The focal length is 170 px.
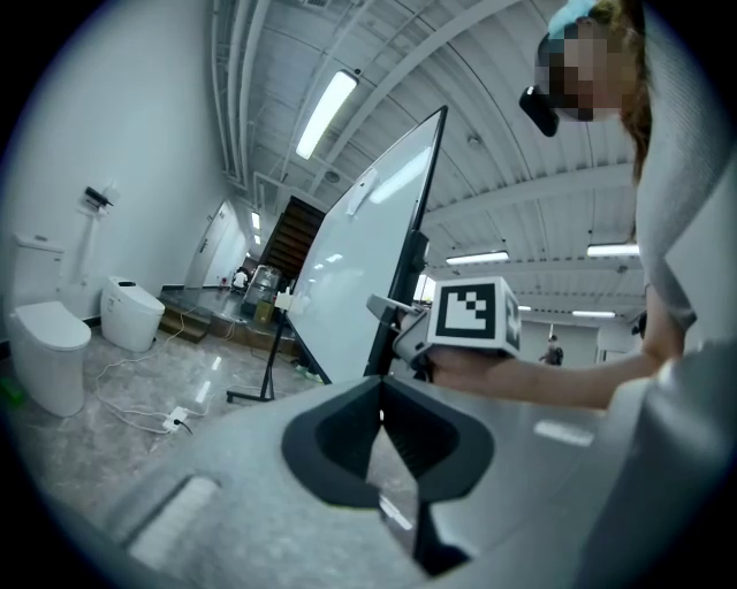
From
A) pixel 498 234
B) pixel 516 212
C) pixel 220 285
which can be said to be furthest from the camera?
pixel 220 285

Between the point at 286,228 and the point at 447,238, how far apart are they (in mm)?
3277

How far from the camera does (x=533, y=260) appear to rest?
2.415 meters

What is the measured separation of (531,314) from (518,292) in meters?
0.835

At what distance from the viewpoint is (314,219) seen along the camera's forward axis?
130.09 inches

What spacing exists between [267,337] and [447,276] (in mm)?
3689

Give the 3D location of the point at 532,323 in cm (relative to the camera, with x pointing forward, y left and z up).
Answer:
(382.0, -447.6, -88.9)

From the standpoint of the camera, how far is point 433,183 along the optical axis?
1.888 metres

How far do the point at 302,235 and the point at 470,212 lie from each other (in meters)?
3.267

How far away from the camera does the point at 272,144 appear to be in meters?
1.765

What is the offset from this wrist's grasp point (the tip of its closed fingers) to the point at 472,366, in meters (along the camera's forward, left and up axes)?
(0.017, -0.075, -0.009)

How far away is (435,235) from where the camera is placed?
9.602 feet

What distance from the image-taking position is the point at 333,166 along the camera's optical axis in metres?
2.031

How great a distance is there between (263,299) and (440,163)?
349.4 centimetres

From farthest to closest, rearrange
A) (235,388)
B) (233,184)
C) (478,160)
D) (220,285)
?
1. (220,285)
2. (233,184)
3. (478,160)
4. (235,388)

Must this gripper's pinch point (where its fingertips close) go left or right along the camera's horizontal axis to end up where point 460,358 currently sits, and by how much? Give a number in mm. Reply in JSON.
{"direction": "right", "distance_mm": 65}

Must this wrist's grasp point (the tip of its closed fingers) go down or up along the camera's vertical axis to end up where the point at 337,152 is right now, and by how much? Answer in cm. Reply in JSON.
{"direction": "up", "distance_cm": 167.7}

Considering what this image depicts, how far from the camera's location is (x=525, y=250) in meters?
2.288

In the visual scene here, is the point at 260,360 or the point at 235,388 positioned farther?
the point at 260,360

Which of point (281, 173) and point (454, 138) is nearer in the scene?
point (454, 138)

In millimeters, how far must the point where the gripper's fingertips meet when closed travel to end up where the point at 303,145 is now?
2205

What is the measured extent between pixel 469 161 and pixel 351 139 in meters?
1.288

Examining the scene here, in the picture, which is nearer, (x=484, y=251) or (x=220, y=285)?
(x=484, y=251)

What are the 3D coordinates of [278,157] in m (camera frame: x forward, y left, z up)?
(1.999, 1.410, 2.017)

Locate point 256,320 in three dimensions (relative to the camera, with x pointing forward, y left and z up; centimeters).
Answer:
(258.7, 196.9, -47.5)

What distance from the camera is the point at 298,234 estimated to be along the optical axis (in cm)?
354.8

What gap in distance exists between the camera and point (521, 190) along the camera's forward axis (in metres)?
1.347
